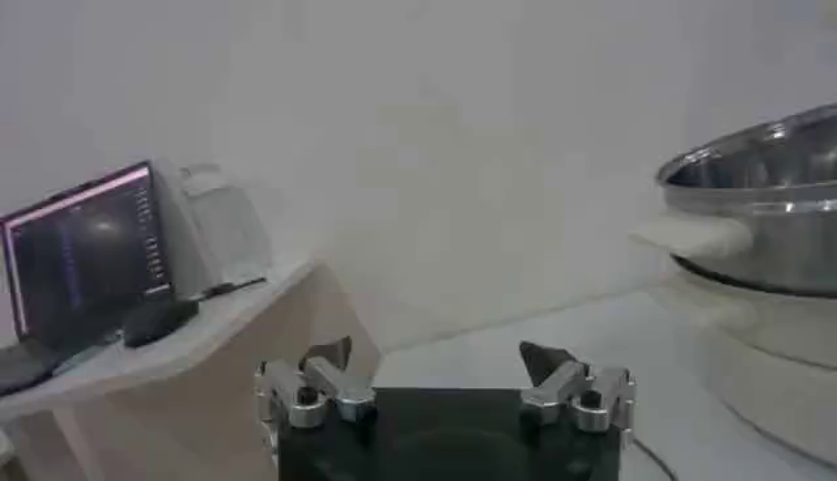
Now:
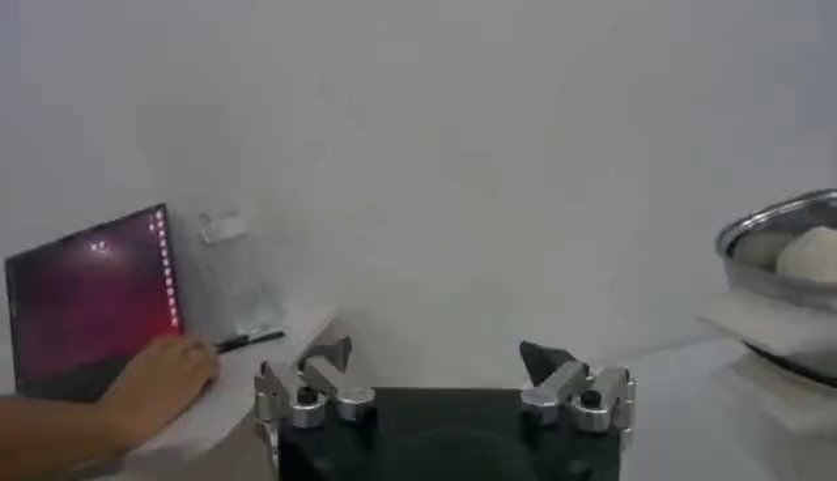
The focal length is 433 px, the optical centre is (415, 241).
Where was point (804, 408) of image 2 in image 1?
[713, 308]
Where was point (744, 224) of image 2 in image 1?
[687, 158]
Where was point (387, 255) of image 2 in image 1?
[364, 205]
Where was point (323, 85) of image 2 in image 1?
[297, 37]
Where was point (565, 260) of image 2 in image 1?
[534, 207]
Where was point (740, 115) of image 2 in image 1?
[701, 60]
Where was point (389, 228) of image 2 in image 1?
[364, 178]
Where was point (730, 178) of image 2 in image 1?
[691, 123]
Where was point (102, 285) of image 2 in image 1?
[92, 240]
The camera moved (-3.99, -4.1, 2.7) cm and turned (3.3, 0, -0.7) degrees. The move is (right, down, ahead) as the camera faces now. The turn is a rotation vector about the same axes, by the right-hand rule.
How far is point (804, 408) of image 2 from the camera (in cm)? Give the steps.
Same point in image 1: (713, 308)
Lens distortion: small
Corrected for the turn = (713, 308) rotated by (-3.3, 0, 0.7) degrees = (715, 337)
Shift in x = 715 - 804 = -89 px
Pixels from centre = 715 - 415 = 300 px
Depth = (focal length * move right - pixels from centre * move ahead) / shift = (433 * (-3.99) - 300 * 2.7) / (-89) = (-1727.67 - 810) / (-89) = -2537.67 / (-89) = 28.5 cm
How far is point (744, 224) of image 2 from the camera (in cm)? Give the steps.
Same point in image 1: (687, 158)
Lens distortion: small
Corrected for the turn = (687, 158) rotated by (-3.3, 0, 0.7) degrees = (685, 187)
Shift in x = 685 - 744 = -59 px
Pixels from centre = 685 - 415 = 270 px
Depth = (focal length * move right - pixels from centre * move ahead) / shift = (433 * (-3.99) - 270 * 2.7) / (-59) = (-1727.67 - 729) / (-59) = -2456.67 / (-59) = 41.6 cm
